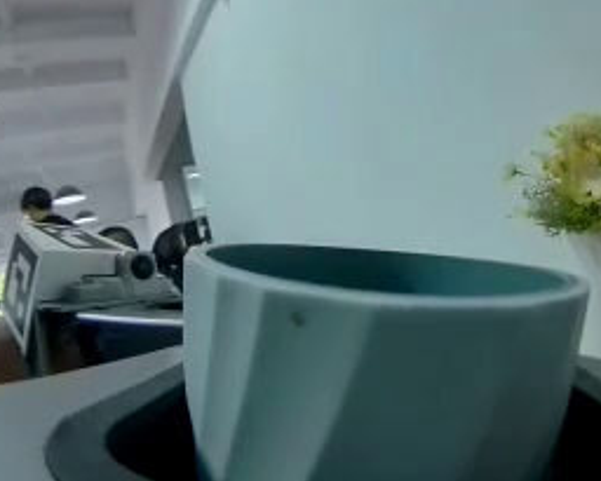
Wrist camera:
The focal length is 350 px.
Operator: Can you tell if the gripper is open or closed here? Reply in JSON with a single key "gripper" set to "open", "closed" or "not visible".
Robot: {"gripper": "not visible"}
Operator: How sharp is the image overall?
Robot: Rather soft and slightly blurry
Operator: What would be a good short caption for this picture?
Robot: Teal faceted container in an office
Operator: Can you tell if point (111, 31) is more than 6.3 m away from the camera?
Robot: no
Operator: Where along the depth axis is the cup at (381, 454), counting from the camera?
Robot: 0.07 m
